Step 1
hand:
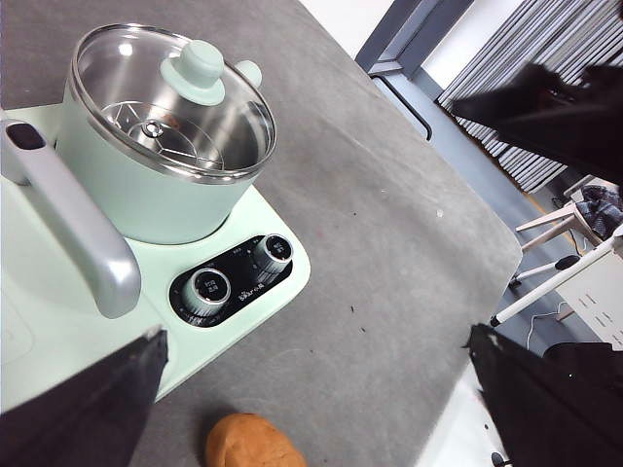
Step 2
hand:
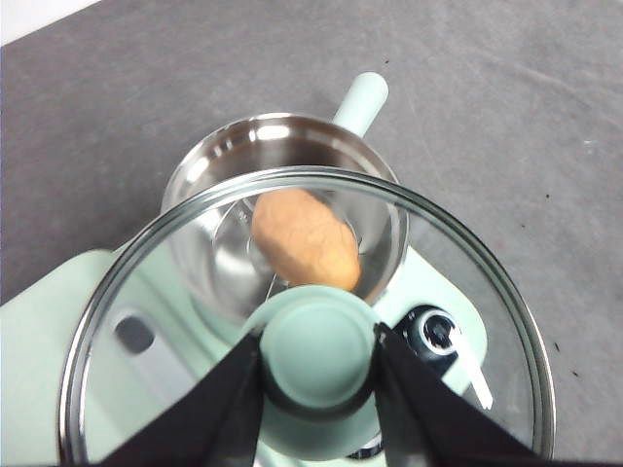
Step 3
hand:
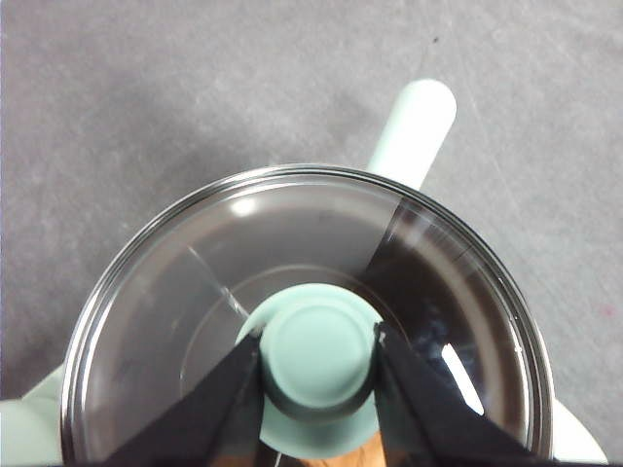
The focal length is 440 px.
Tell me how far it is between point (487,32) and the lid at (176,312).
About 0.378 m, straight-line.
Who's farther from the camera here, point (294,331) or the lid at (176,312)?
The lid at (176,312), I'd say.
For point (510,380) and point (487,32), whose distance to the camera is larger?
Looks like point (487,32).
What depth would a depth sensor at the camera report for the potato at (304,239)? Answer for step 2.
0.279 m from the camera.
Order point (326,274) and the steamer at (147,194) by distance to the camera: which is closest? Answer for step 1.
The steamer at (147,194) is nearer.
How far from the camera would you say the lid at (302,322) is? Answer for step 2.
About 0.106 m from the camera.
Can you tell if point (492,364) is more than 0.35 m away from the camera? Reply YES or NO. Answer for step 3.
NO.
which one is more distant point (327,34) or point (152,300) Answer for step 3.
Point (327,34) is deeper.
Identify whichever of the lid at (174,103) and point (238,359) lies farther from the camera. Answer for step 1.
Point (238,359) is more distant.
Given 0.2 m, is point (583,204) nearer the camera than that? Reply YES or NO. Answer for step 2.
NO.
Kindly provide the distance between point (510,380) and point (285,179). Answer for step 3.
Close to 0.106 m.
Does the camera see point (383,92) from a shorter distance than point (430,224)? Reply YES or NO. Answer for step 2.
NO.
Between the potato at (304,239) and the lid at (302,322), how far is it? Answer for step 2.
I get 0.174 m.
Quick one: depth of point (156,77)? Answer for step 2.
Approximately 0.496 m.
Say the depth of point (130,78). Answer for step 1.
The depth is 0.365 m.
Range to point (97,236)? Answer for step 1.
Looks like 0.261 m.
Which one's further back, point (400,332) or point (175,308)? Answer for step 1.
My answer is point (400,332).
